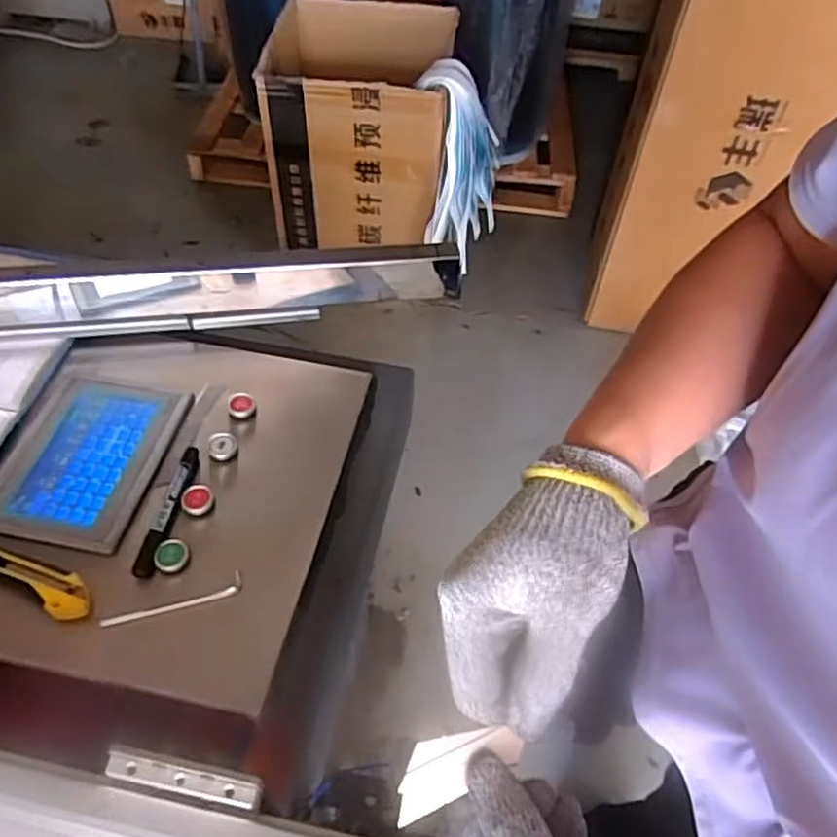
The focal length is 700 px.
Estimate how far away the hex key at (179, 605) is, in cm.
60.0
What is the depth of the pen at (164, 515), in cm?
65.2
